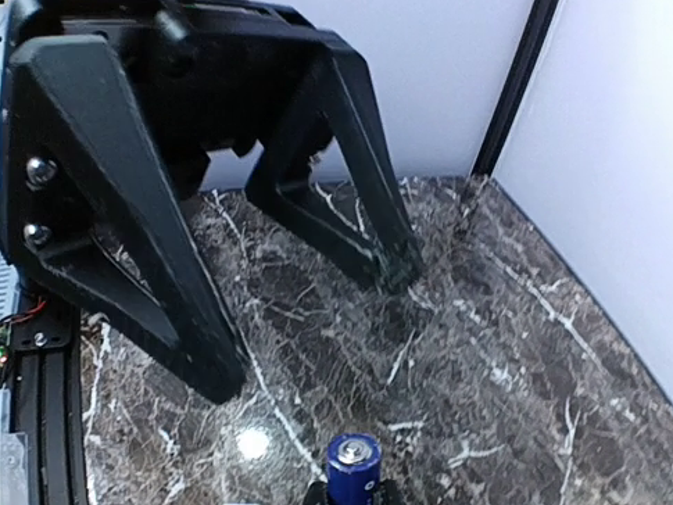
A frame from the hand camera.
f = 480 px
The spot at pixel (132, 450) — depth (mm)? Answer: About 388 mm
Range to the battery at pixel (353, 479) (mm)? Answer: About 78 mm
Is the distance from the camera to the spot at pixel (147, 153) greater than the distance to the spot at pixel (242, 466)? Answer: No
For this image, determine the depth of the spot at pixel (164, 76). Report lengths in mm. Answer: About 112 mm
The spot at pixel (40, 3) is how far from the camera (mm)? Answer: About 85 mm
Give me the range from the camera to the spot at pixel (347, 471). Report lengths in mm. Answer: About 78 mm
